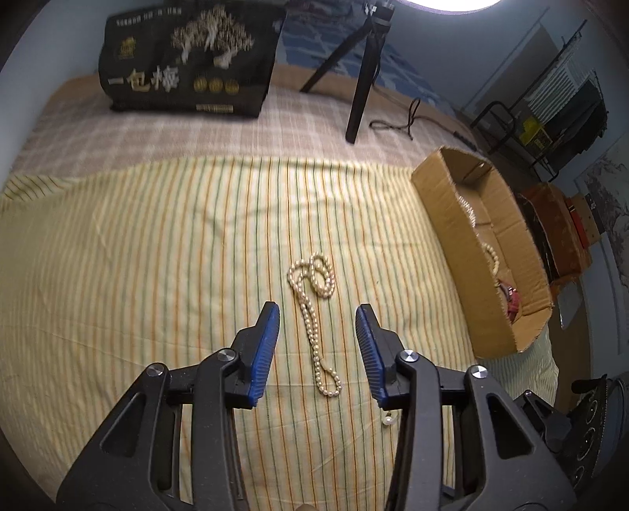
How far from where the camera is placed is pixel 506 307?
0.20 metres

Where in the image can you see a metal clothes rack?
(572, 41)

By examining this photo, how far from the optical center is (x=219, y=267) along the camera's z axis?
0.18 m

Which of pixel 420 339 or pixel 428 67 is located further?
pixel 428 67

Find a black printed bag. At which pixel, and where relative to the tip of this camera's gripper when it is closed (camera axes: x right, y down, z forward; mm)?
(188, 59), offset (-141, -245, 49)

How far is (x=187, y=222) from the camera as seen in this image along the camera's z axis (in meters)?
0.18

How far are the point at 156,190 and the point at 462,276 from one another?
32.7 cm

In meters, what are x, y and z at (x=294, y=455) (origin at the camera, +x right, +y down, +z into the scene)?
(-0.016, 0.159, 0.134)

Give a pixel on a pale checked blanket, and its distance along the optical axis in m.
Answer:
(157, 130), 0.212 m

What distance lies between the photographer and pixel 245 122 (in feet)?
0.85

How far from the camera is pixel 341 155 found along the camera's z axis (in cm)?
27.9

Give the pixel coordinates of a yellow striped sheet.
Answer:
(157, 244)

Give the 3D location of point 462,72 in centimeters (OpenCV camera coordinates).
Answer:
(116.1, -137.8, 126.3)

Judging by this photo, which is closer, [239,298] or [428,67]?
[239,298]

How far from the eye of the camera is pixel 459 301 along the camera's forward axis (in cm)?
24.3

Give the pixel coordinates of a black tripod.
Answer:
(362, 74)

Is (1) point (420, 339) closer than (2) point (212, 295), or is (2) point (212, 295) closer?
(2) point (212, 295)

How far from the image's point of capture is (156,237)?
0.556 ft

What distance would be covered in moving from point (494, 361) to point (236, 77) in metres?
0.47

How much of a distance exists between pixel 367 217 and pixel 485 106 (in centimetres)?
232.6

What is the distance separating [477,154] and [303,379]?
588 millimetres

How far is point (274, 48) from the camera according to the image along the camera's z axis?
7.54 inches
